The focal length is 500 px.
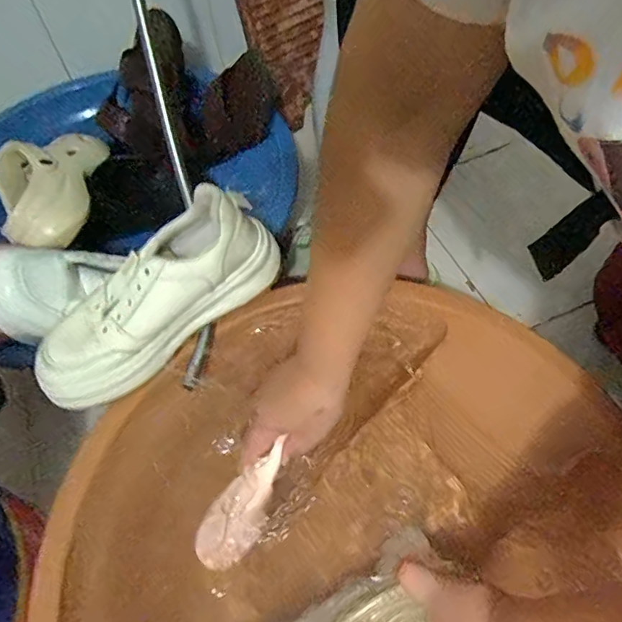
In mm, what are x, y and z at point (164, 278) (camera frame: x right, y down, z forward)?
(-123, -28, 426)

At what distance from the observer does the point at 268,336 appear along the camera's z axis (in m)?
0.517

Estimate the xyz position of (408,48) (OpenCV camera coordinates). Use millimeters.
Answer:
(58, -156, 298)

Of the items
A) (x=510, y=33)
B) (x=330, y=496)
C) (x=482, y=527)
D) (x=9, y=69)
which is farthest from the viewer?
(x=9, y=69)

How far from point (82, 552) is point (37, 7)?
81.2 centimetres

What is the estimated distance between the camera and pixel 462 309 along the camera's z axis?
0.497 meters

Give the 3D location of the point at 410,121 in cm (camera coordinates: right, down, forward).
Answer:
(6.4, -12.1, 32.1)

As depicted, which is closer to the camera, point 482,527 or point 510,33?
point 510,33

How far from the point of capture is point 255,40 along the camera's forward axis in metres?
0.747

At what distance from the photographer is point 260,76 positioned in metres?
0.784

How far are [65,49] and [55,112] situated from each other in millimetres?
271

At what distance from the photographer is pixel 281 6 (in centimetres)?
73.3

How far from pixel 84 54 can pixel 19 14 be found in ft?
0.649

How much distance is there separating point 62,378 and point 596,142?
16.60 inches

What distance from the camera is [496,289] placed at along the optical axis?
0.663 m

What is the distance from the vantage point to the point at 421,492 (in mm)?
450

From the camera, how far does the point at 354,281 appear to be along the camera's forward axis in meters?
0.357

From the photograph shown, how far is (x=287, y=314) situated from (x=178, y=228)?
0.137 metres

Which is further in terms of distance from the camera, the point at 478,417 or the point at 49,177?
the point at 49,177

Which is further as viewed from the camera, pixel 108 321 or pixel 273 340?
pixel 273 340

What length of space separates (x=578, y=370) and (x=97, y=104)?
2.476 ft

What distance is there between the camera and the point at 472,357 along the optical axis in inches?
18.98

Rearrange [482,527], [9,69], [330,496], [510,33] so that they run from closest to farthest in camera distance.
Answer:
1. [510,33]
2. [482,527]
3. [330,496]
4. [9,69]
